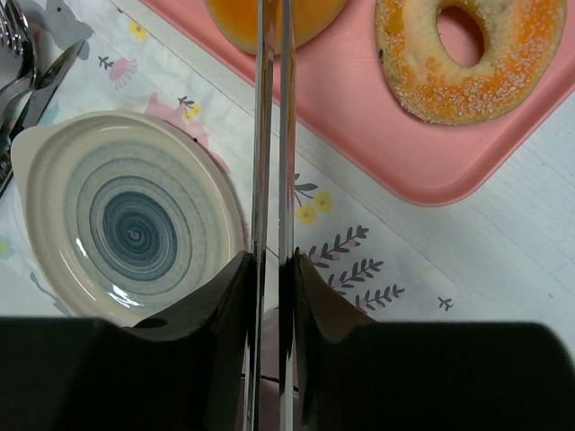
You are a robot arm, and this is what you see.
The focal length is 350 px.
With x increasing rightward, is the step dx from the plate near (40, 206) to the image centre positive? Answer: yes
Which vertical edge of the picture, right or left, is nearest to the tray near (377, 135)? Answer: right
